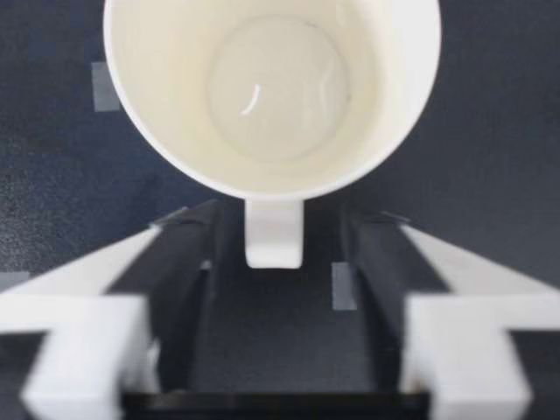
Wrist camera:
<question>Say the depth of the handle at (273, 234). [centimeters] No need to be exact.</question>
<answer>15</answer>
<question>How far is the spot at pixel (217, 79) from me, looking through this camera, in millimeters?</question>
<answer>215</answer>
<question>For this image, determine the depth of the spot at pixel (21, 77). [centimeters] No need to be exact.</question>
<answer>22</answer>
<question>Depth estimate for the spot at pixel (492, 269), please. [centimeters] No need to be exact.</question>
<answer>8</answer>
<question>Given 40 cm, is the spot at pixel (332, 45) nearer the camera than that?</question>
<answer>yes</answer>
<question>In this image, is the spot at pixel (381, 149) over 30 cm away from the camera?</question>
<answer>no</answer>
